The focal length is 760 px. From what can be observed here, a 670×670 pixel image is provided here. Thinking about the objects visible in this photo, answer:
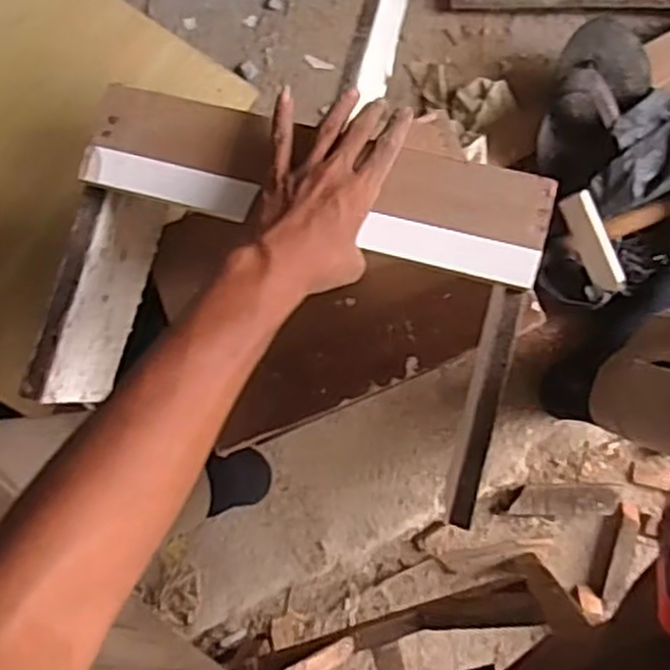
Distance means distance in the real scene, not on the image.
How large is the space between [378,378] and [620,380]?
238mm

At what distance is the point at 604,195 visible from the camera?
2.706 ft

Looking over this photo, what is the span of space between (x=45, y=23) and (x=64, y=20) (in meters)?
0.022

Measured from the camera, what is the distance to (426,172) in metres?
0.550

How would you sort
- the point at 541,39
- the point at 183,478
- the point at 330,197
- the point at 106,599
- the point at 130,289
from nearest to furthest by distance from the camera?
1. the point at 106,599
2. the point at 183,478
3. the point at 330,197
4. the point at 130,289
5. the point at 541,39

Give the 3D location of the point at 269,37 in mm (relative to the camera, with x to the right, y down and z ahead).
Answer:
(-86, -391, 970)

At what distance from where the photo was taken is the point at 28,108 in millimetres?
881

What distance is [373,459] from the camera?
913mm

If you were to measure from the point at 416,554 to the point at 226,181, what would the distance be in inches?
21.63

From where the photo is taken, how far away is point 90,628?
0.351 m

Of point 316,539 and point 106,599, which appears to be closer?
point 106,599

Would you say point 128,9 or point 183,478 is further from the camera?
point 128,9

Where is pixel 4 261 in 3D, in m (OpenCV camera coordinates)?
(-0.396, -0.089, 0.905)

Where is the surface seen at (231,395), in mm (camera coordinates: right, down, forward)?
(-59, 34, 445)

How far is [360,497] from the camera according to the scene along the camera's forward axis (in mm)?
913

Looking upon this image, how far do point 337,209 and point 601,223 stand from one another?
433 millimetres

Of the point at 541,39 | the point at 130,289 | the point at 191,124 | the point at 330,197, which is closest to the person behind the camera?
the point at 330,197

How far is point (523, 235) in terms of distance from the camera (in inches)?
21.08

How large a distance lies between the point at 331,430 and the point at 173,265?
299 mm

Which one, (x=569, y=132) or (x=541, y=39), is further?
(x=541, y=39)

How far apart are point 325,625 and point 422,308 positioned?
17.38 inches

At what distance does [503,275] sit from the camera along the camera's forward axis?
54.8cm

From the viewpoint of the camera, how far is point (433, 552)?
0.927 m
